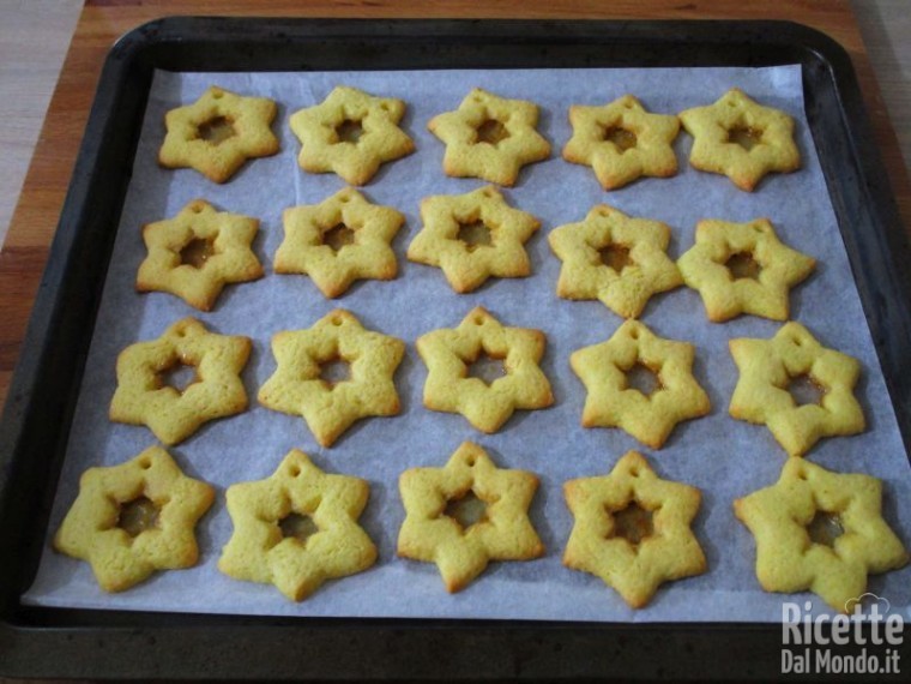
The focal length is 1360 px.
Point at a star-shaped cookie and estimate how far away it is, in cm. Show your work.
Position in the image: (827, 545)
Endpoints: (734, 502), (906, 563)
Span in pixels = sqrt((906 - 734)^2 + (563 - 502)^2) = 182 px
Real span: about 6.8 cm
Distance from the camera = focal length * real span / span in pixels = 1360 * 6.8 / 182 = 50.8 cm
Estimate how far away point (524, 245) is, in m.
0.584
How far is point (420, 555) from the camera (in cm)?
50.2
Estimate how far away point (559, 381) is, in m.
0.547
